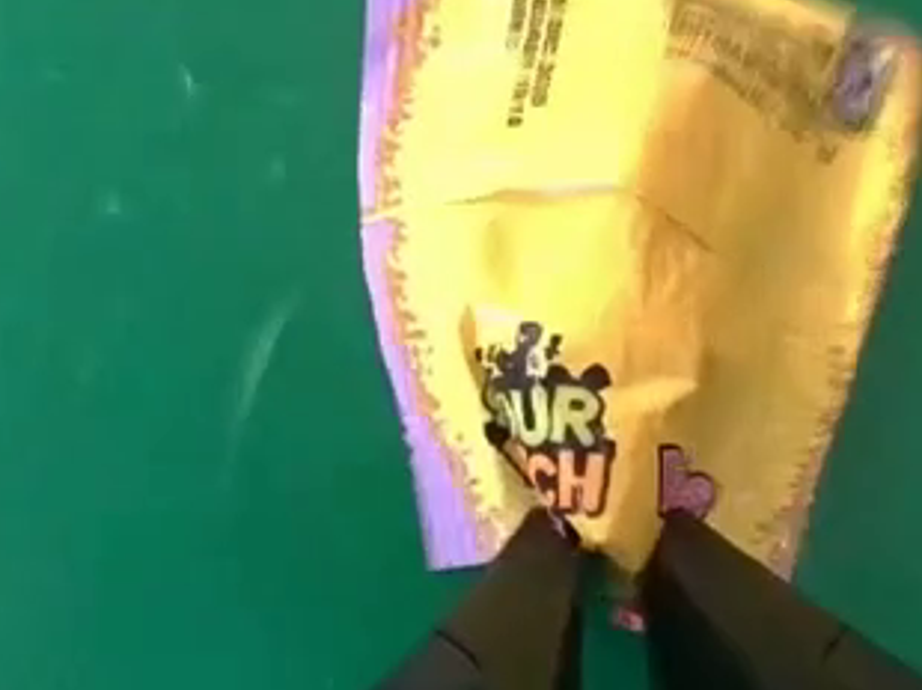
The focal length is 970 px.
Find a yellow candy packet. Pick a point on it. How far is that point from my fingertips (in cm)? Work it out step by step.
Where the fingertips would meet: at (619, 557), depth: about 11.0 cm
Yellow candy packet: at (637, 132), depth: about 9.9 cm
Ahead = object depth - fingertip depth = 9.9 - 11.0 = -1.1 cm
Right of the fingertips: about 0.1 cm
Down from the fingertips: about -4.5 cm
Straight-line distance = sqrt(ahead^2 + right^2 + down^2) = sqrt((-1.1)^2 + 0.1^2 + (-4.5)^2) = 4.6 cm
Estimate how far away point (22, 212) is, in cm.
11.9
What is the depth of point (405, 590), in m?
0.12
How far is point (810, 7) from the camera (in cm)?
10.9
